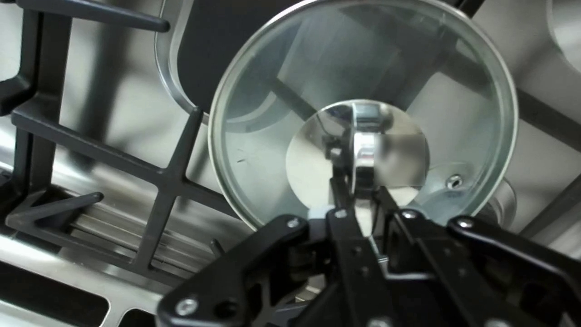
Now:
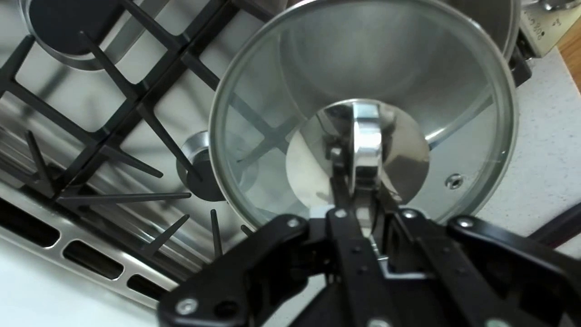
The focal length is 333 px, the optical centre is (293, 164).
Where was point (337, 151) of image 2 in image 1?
moved
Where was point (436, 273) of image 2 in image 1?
on the gripper
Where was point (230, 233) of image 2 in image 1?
hidden
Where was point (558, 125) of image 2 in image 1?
out of view
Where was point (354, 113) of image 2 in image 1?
moved
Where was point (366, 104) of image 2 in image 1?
moved
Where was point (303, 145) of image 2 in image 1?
moved
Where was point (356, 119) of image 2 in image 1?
moved
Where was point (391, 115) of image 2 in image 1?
moved
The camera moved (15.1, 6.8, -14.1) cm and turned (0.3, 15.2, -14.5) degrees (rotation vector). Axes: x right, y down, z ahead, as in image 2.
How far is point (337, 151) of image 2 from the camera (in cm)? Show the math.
In image 1: it moved, so can't triangulate
Depth ≈ 17.4 cm
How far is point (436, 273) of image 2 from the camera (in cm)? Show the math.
In image 1: it moves with the camera, so can't triangulate
Depth ≈ 8.9 cm
